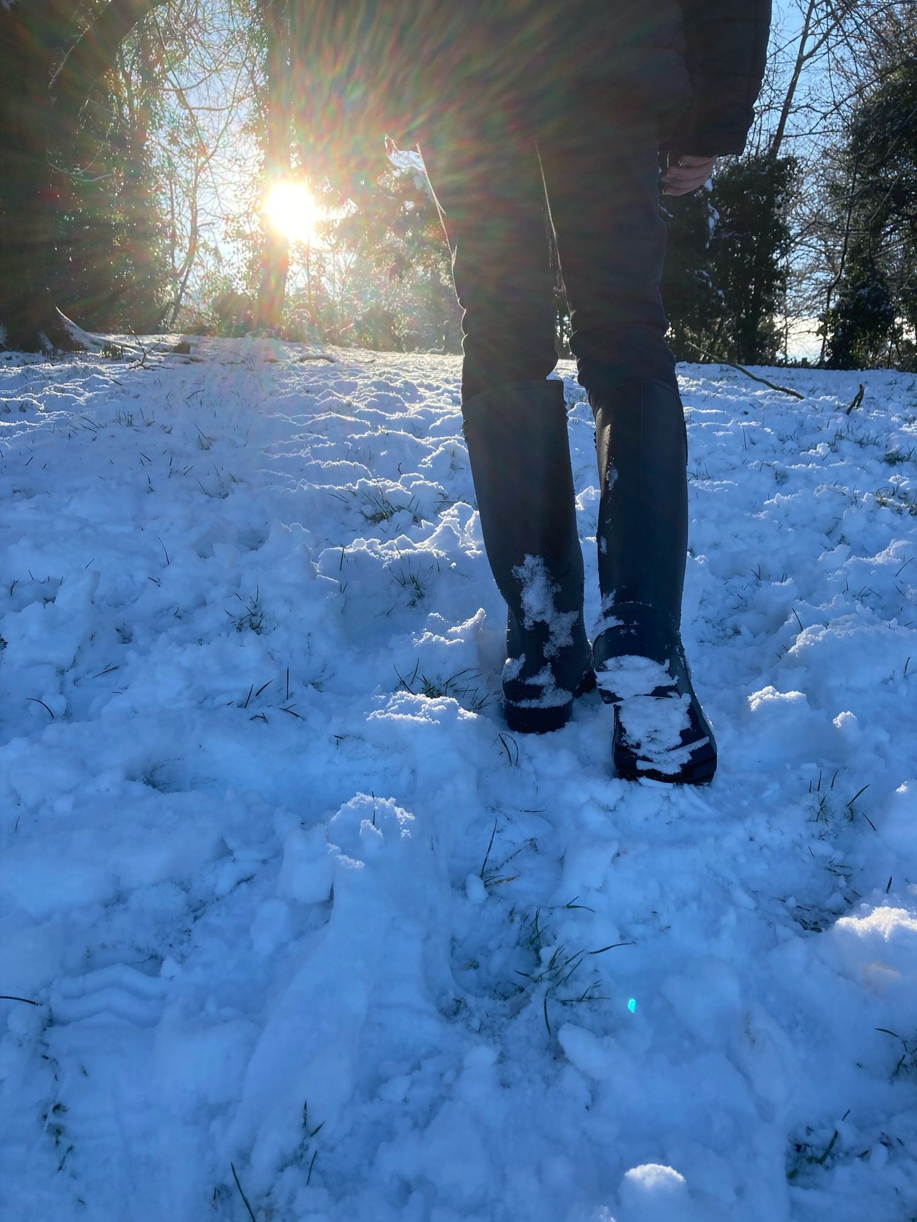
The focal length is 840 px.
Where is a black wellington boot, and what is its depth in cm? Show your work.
Pixel: (648, 586)
Edges: (633, 385), (659, 777)
Apparent span = sqrt((659 - 633)**2 + (777 - 385)**2) = 393 px
True span ~ 40.2 cm
Depth = focal length * true span / apparent span = 840 * 40.2 / 393 = 85.9 cm
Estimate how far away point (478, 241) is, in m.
0.923
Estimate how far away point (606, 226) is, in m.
0.867
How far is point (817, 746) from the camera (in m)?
0.967
